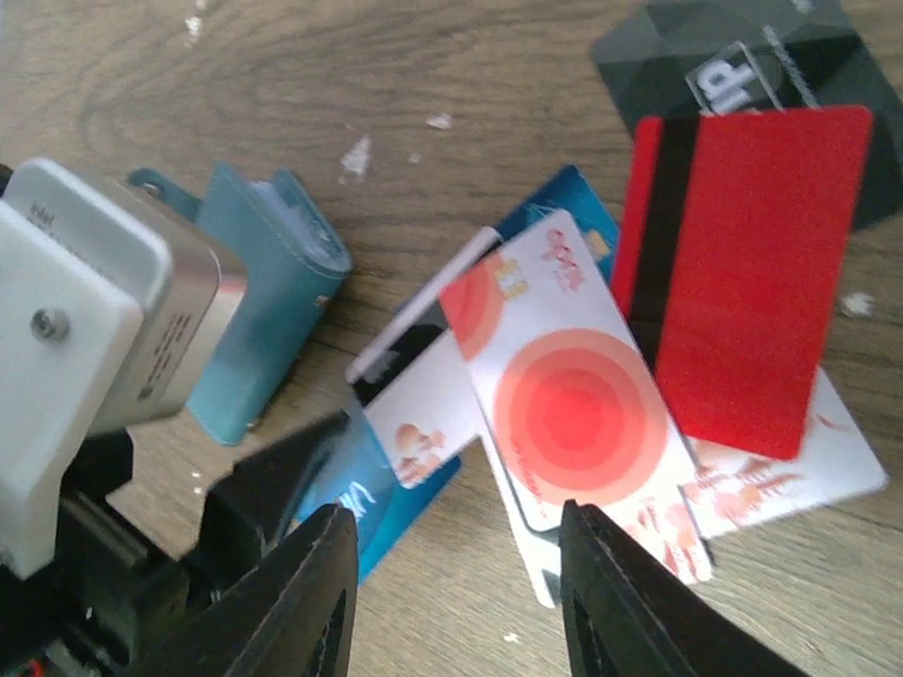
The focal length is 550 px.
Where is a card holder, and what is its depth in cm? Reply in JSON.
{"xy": [297, 260], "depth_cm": 20.8}
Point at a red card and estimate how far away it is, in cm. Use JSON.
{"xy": [738, 210], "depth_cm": 14.1}
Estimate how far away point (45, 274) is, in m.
0.092
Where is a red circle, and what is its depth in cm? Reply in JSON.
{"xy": [582, 416], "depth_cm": 16.3}
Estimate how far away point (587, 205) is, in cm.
16.6
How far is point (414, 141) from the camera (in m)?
0.207
